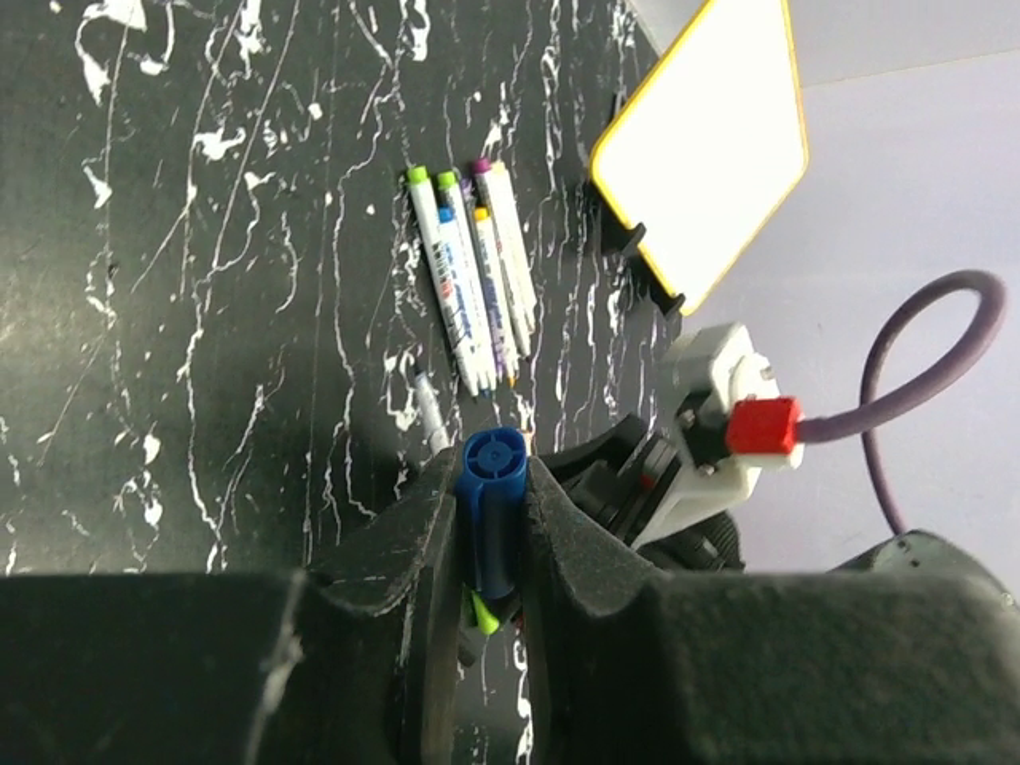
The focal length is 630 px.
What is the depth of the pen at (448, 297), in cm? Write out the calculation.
Actual span ≈ 12.7 cm
Opposite edges: (415, 168), (473, 395)
Span in pixels = sqrt((473 - 415)^2 + (395 - 168)^2) = 234 px
Distance = focal length * actual span / span in pixels = 630 * 12.7 / 234 = 34.2 cm
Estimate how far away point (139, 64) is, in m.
0.199
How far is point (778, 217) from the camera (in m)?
0.763
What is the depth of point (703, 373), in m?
0.200
